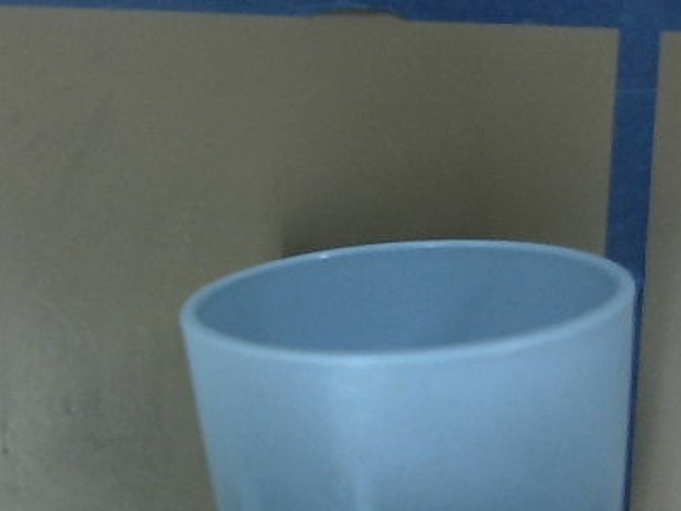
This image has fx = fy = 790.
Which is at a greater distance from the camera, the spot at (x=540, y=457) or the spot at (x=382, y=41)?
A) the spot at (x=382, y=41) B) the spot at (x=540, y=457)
A)

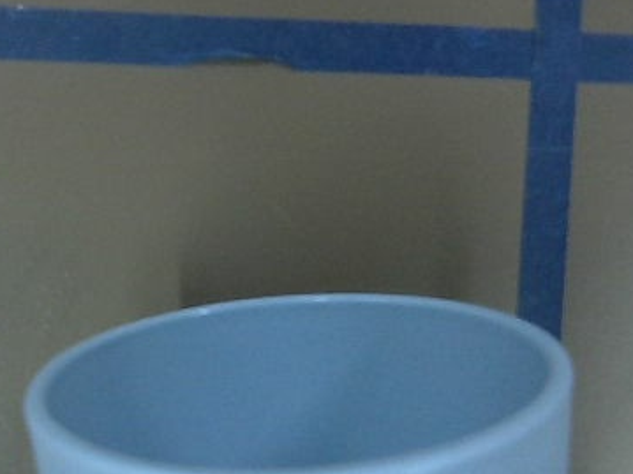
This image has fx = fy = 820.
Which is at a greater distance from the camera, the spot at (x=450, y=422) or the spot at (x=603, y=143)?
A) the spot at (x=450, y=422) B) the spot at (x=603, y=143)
B)

